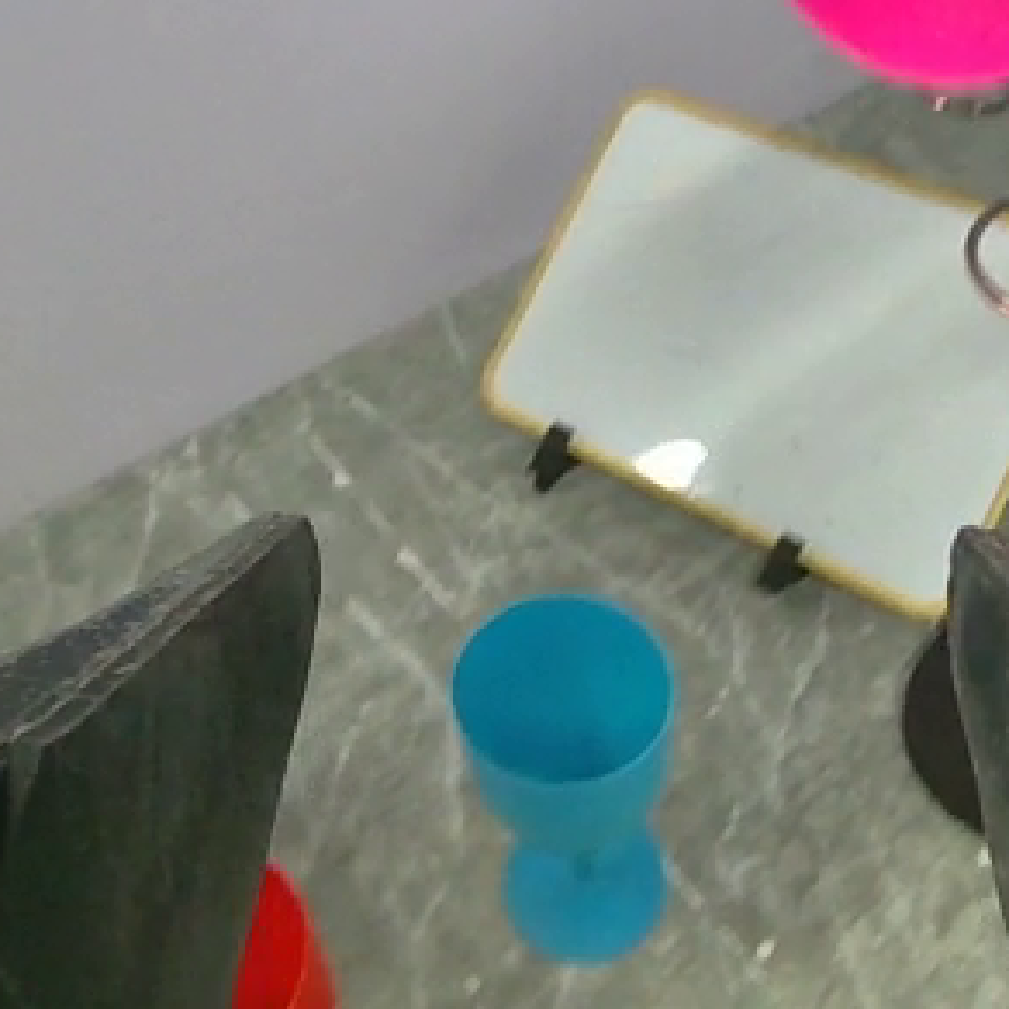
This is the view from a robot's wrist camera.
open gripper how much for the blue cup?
6.8 cm
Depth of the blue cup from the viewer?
55.5 cm
